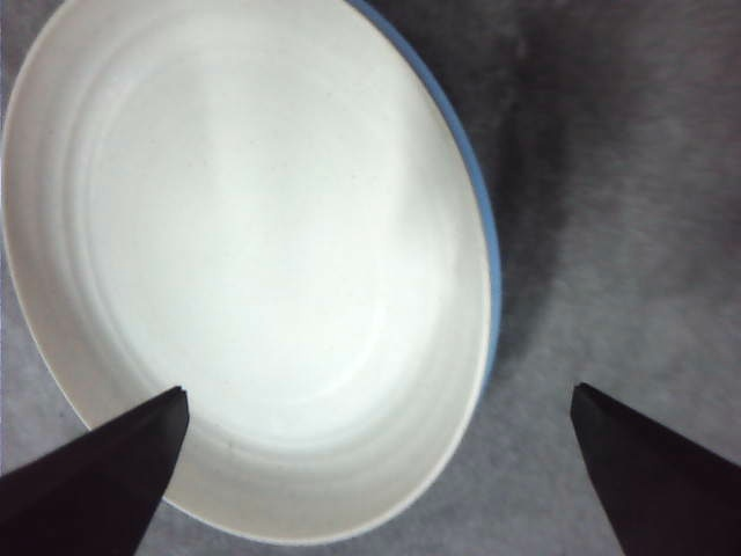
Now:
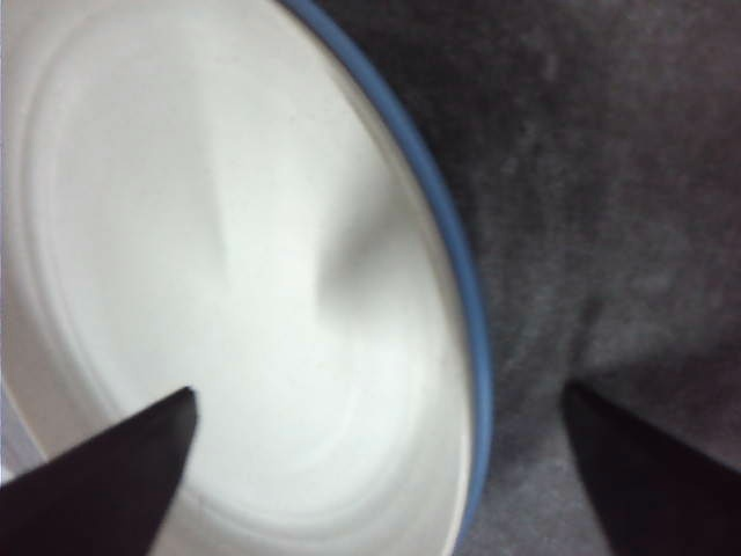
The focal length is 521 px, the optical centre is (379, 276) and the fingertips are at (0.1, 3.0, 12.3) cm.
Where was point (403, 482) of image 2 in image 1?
[423, 379]
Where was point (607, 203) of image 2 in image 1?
[566, 141]
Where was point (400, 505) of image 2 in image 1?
[421, 401]
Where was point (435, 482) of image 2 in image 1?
[453, 371]
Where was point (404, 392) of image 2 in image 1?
[421, 304]
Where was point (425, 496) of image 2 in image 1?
[444, 384]
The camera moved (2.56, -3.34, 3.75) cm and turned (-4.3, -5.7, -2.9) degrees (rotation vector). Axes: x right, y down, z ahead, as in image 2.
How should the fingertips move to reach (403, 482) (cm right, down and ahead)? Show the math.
Match in image 1: (423, 379)
Lens distortion: small
Corrected for the turn = (423, 379) rotated by (4.3, 5.7, 2.9) degrees = (471, 343)
Shift in y = 343 − 482 = -139 px
Pixels from centre = 343 − 276 = 67 px
Depth = (focal length × move down − pixels from centre × move ahead) / shift = (521 × (-3.34) − 67 × 3.75) / (-139) = (-1740.14 − 251.25) / (-139) = -1991.39 / (-139) = 14.3 cm
Right of the camera = (x − centre x) × depth / focal length = (403 − 379) × 14.3 / 521 = 0.7 cm
Down from the camera = (y − centre y) × depth / focal length = (482 − 276) × 14.3 / 521 = 5.7 cm
From the fingertips = (right, down, depth) − fingertips = (0.7, 5.7, 14.3) − (0.1, 3.0, 12.3) = (0.6, 2.7, 2.0) cm
If I closed now, would that point be between the fingertips? no
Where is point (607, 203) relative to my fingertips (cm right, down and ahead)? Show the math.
Match in image 1: (566, 141)
Lens distortion: small
Corrected for the turn = (566, 141) rotated by (4.3, 5.7, 2.9) degrees = (640, 103)
Shift in y = 103 − 203 = -100 px
Pixels from centre = 103 − 276 = -173 px
Depth = (focal length × move down − pixels from centre × move ahead) / shift = (521 × (-3.34) − (-173) × 3.75) / (-100) = (-1740.14 − (-648.75)) / (-100) = -1091.39 / (-100) = 10.9 cm
Right of the camera = (x − centre x) × depth / focal length = (607 − 379) × 10.9 / 521 = 4.8 cm
Down from the camera = (y − centre y) × depth / focal length = (203 − 276) × 10.9 / 521 = -1.5 cm
From the fingertips = (right, down, depth) − fingertips = (4.8, -1.5, 10.9) − (0.1, 3.0, 12.3) = (4.7, -4.5, -1.4) cm
If I closed now, would that point be between the fingertips? no
